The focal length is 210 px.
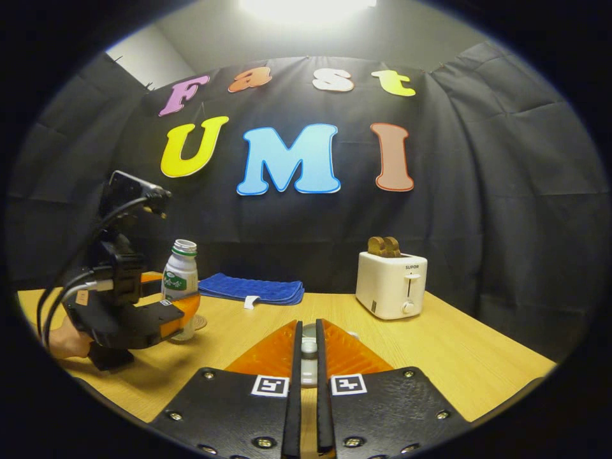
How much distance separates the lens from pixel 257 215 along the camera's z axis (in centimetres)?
66.4

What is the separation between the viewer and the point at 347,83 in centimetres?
69.3

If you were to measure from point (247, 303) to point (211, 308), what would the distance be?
3.83 inches

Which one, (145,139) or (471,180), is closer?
(471,180)

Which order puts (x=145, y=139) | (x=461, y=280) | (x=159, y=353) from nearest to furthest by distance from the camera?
(x=159, y=353), (x=461, y=280), (x=145, y=139)

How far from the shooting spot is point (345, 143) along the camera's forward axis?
65.6 centimetres

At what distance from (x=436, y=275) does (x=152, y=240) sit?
111.2 cm

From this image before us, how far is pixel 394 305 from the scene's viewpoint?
384 mm

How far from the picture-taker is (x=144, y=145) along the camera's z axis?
705mm

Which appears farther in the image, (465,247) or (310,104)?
(310,104)

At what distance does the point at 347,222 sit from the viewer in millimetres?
642

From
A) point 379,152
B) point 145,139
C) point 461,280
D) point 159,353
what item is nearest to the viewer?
point 159,353

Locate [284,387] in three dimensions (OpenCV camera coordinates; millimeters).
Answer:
(-8, 70, 56)

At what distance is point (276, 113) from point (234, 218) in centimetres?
51.2

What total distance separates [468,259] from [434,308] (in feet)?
0.749

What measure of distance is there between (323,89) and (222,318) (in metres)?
1.023

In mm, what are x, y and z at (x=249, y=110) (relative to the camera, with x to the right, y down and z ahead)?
(-239, -582, 709)

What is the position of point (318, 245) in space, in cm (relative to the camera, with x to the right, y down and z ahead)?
(4.0, 6.0, 65.2)

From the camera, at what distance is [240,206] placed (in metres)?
0.670

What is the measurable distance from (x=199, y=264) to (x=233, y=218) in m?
0.251

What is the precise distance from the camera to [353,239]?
644 millimetres

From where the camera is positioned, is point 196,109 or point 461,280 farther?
point 196,109

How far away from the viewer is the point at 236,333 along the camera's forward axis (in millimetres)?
335
